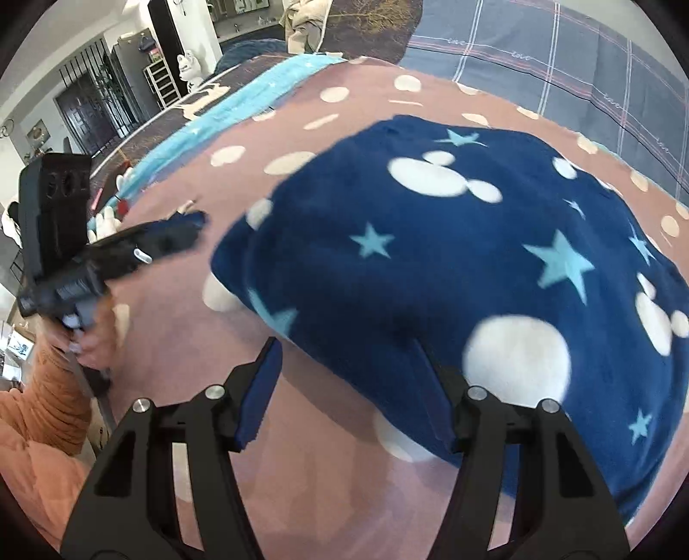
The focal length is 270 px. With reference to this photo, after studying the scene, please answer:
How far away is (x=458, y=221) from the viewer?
14.2cm

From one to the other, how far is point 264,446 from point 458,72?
1056mm

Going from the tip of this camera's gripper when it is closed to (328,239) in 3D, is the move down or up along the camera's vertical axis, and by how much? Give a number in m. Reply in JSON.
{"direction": "up", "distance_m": 0.057}

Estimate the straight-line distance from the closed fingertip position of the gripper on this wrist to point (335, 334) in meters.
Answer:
0.01

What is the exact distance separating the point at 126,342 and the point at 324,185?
0.24 metres

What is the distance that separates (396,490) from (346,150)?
244mm

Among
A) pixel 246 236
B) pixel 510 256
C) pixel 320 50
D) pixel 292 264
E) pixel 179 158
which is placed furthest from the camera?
pixel 320 50

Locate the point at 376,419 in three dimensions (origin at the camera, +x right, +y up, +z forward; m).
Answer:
(0.019, -0.087, 0.140)

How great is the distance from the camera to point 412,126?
237mm

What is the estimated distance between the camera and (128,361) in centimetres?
17.9

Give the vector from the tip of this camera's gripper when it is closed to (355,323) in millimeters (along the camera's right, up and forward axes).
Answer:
(4, 12, 3)

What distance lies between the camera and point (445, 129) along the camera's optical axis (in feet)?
0.76

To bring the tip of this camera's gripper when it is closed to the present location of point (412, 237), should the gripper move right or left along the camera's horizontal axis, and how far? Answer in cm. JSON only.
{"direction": "right", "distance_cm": 3.6}

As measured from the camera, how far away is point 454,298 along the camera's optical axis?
0.12 m

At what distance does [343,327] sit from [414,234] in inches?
2.51

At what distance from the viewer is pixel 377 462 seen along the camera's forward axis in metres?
0.12

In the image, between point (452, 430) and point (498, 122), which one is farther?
point (498, 122)

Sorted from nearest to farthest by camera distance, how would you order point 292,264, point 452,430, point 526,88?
point 452,430, point 292,264, point 526,88

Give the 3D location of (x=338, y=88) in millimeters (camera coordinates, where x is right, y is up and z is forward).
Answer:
(-16, 473, 559)

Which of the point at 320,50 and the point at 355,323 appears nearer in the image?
the point at 355,323

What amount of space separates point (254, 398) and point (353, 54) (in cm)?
125.5

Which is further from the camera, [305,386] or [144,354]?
[144,354]

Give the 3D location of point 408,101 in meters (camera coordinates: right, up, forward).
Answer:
(0.143, 0.390, 0.495)

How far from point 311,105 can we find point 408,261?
1.849 feet

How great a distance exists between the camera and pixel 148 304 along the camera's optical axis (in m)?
0.21

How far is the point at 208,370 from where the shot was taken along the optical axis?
6.57 inches

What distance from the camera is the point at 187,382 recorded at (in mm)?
163
